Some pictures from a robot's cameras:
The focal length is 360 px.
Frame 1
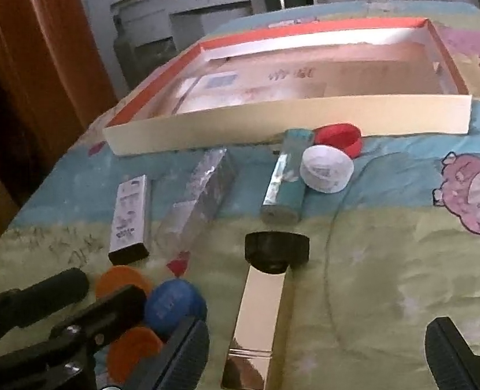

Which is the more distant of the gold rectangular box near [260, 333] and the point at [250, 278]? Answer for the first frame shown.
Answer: the point at [250, 278]
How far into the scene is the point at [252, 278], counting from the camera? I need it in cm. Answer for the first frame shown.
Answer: 15.2 cm
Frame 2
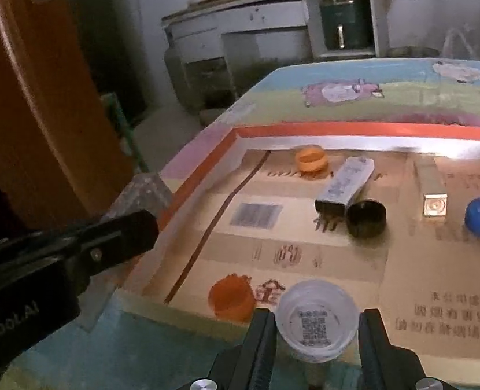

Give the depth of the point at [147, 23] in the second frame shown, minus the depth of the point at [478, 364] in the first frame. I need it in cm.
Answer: 250.6 cm
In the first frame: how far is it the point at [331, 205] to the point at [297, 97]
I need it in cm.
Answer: 14.3 cm
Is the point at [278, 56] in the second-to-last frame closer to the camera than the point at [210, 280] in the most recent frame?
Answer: no
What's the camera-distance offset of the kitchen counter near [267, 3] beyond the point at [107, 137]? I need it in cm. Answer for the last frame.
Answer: 121.9 cm
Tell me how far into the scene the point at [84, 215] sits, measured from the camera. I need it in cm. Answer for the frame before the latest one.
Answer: 26.6 cm
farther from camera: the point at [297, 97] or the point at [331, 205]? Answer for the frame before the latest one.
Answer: the point at [297, 97]
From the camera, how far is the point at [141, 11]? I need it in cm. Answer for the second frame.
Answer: 254.1 cm
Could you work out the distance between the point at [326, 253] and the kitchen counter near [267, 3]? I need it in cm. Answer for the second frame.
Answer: 168.2 cm
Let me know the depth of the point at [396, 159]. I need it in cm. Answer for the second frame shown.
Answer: 31.0 cm
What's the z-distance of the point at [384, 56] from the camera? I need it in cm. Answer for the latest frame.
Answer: 163.2 cm
